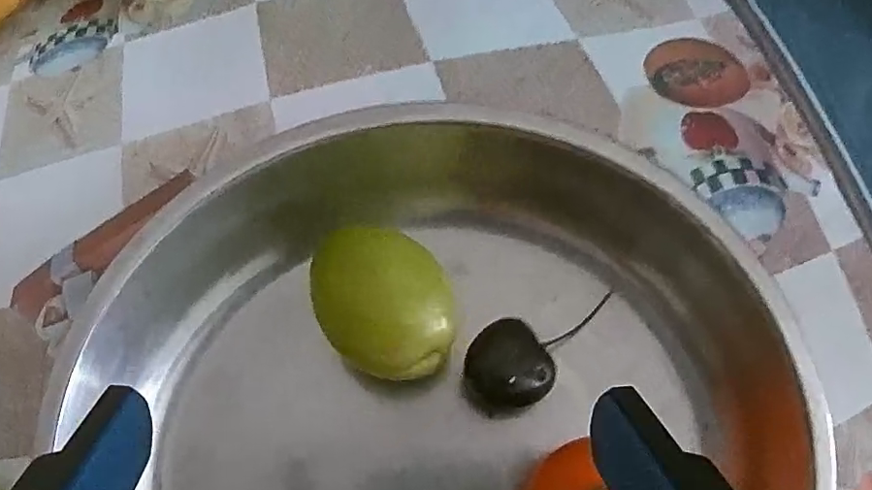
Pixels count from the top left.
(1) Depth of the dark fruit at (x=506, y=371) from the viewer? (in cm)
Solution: around 16.1 cm
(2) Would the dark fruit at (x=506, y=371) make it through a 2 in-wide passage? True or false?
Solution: true
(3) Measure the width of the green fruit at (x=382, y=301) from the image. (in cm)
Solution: around 4.3 cm
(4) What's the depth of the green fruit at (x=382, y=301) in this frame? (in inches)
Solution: around 6.4 in
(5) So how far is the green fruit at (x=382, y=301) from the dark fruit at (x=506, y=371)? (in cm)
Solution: around 4.0 cm
